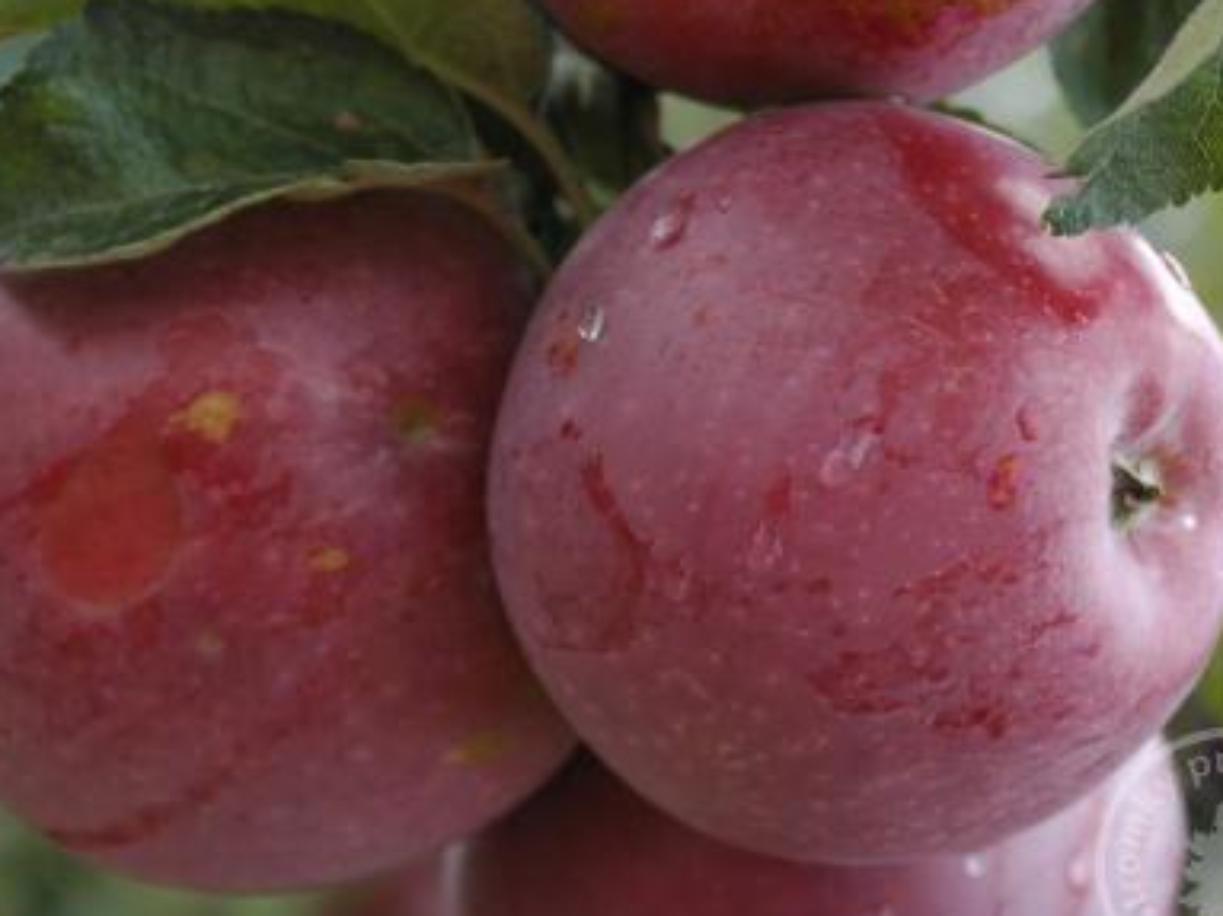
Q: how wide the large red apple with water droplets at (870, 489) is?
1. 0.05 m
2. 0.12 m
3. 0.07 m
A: 3.
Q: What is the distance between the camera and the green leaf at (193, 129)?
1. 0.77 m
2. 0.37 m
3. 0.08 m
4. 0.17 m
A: 2.
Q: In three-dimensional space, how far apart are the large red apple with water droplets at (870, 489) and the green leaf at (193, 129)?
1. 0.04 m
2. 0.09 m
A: 2.
